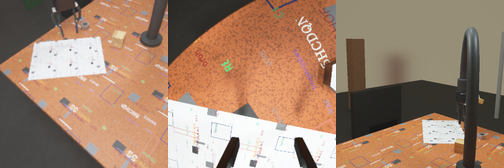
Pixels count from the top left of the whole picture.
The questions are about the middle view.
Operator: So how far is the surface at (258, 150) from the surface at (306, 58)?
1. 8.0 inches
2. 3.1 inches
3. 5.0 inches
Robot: 3
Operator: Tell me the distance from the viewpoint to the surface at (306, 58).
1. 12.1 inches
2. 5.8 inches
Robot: 2
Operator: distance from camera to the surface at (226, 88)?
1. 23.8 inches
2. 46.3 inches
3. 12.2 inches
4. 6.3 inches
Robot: 4
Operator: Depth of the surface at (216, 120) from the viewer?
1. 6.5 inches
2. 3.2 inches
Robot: 1
